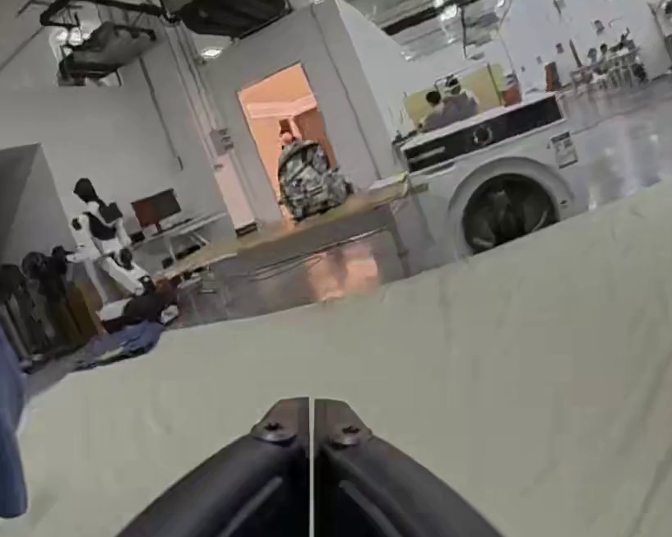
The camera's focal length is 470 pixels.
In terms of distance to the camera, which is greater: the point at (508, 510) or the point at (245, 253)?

point at (245, 253)

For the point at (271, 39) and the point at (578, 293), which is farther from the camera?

point at (271, 39)

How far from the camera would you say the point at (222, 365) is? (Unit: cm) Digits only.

102.1

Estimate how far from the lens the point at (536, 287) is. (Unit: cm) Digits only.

79.8

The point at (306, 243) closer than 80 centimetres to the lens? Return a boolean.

False

